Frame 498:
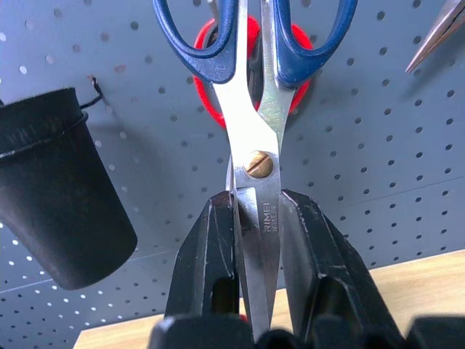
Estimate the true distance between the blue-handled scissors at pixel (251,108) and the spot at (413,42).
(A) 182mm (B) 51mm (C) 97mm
A

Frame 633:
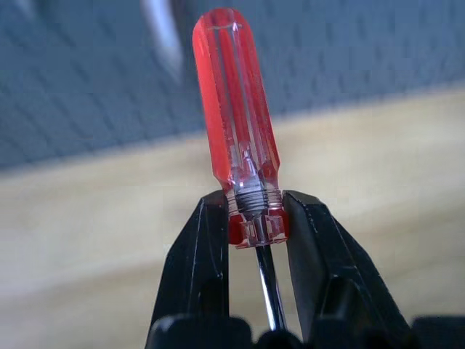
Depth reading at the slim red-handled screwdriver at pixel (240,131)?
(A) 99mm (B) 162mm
A

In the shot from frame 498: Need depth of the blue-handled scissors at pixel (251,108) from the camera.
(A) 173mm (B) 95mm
B

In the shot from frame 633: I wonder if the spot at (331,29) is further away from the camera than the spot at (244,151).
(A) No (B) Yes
B

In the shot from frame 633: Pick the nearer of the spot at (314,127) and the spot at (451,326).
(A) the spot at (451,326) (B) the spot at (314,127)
A

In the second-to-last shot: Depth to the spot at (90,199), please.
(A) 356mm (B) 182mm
B

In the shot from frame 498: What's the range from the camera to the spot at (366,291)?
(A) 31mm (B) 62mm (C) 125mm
B

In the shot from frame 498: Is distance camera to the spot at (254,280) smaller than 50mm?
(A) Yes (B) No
B

